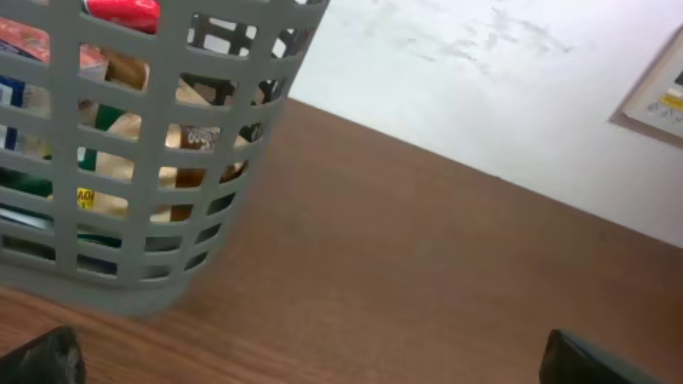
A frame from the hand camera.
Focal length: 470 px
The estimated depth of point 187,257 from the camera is 25 centimetres.
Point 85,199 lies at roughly 21 centimetres from the camera.
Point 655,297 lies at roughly 55 centimetres from the camera.
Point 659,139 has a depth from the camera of 61 centimetres.
